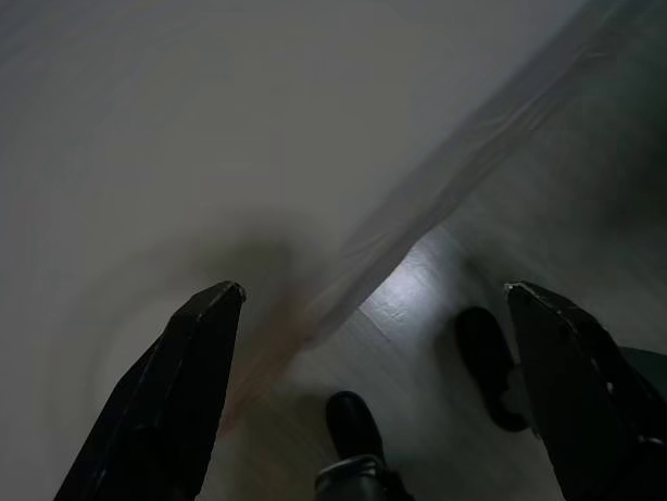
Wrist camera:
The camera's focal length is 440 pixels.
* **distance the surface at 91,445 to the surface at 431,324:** 66.2cm
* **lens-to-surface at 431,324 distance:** 69.3cm
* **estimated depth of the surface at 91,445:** 6.5cm
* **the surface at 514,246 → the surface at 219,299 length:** 67.8cm
